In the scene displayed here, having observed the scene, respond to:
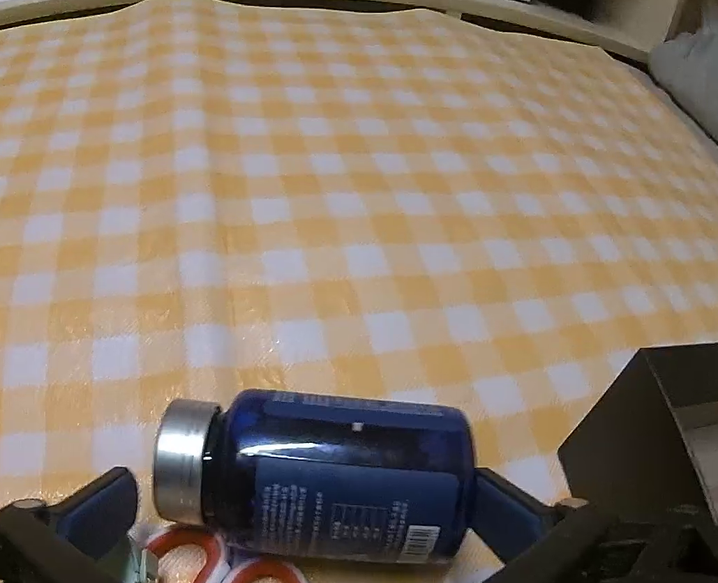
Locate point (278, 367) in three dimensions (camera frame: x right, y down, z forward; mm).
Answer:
(-32, 30, 202)

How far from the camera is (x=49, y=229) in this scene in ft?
0.726

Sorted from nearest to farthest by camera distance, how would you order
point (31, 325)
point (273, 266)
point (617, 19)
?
point (31, 325)
point (273, 266)
point (617, 19)

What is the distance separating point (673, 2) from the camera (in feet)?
1.785

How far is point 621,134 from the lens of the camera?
41.5 cm

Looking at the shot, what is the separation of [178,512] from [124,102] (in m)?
0.271

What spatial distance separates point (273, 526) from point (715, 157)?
58.8 cm

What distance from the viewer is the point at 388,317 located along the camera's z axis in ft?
0.755

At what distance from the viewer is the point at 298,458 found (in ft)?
0.429

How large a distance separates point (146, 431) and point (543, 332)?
184mm

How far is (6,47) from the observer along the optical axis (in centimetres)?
33.8

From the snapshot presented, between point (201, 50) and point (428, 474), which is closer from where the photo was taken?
point (428, 474)

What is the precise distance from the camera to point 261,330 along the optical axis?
0.212 m

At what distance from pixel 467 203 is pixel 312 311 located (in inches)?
4.93

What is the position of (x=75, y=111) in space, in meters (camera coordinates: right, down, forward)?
(-0.177, -0.122, 0.286)

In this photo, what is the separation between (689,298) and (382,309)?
21.0cm

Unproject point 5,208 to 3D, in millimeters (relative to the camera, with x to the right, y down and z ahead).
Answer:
(-180, -49, 224)

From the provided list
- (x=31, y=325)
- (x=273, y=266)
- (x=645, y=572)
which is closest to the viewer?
(x=645, y=572)

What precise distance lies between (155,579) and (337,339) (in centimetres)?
12.0

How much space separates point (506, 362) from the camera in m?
0.226

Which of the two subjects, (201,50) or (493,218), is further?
(201,50)

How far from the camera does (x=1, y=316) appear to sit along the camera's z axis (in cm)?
18.5

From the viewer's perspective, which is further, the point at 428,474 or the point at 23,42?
the point at 23,42
